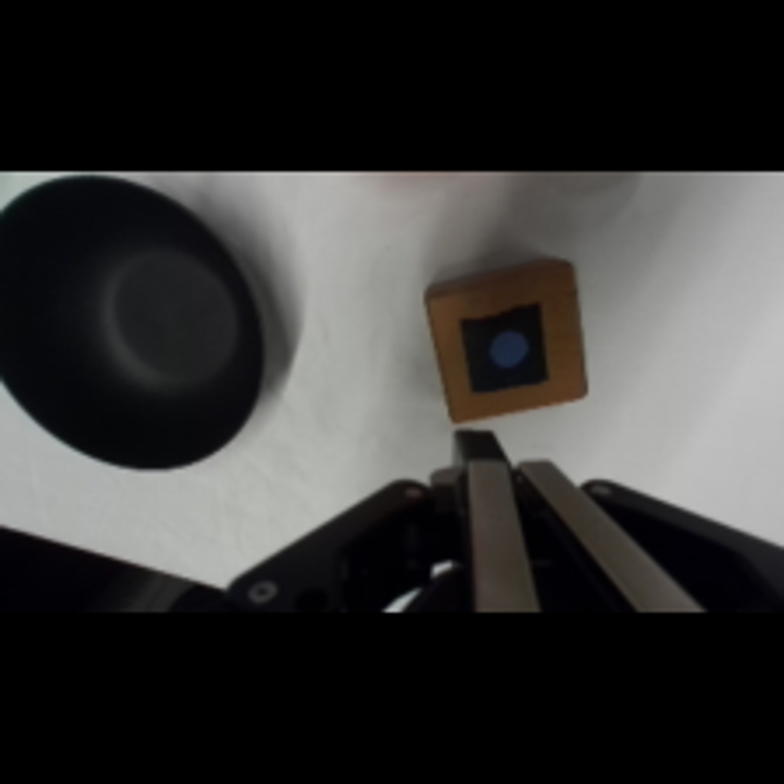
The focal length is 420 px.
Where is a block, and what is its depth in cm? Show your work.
Pixel: (509, 341)
Edges: (440, 355), (580, 325)
Apparent size = sqrt((580 - 440)^2 + (355 - 325)^2) = 143 px
Real size ≈ 8.0 cm
Distance = focal length * real size / apparent size = 420 * 8.0 / 143 = 23.5 cm
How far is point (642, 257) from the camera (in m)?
0.266
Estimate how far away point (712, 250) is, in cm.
26.2
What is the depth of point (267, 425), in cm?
32.3
